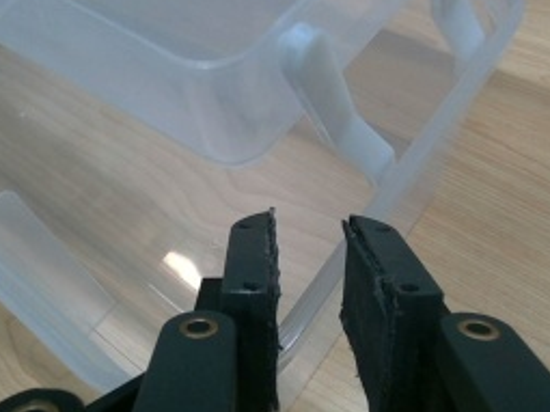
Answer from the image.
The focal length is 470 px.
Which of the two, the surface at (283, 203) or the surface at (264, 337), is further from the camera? The surface at (283, 203).
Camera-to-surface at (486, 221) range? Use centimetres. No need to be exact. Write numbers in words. Twenty-three centimetres.
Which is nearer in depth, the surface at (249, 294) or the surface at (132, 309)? The surface at (249, 294).
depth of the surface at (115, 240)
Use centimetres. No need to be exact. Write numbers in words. Twenty-four centimetres.
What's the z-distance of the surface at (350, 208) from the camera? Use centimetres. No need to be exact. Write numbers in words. Twenty-four centimetres.
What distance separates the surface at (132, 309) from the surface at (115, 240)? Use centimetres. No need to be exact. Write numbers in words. Four centimetres.
